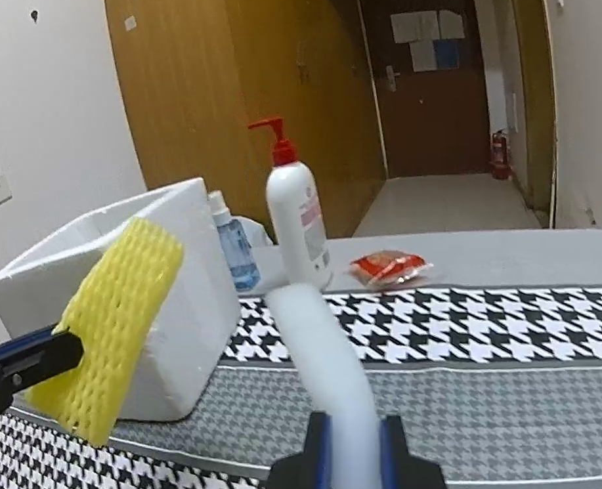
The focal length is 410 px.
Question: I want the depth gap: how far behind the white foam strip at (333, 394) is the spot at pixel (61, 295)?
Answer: roughly 145 mm

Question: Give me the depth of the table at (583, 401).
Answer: roughly 212 mm

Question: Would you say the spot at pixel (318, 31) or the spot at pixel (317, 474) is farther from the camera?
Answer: the spot at pixel (318, 31)

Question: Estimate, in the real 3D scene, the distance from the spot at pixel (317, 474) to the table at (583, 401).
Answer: roughly 238 mm

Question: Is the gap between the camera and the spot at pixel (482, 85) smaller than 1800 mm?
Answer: no

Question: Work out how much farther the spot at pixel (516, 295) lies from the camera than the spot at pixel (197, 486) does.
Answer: roughly 119 mm

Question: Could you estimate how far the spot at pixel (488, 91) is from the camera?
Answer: roughly 3220 mm

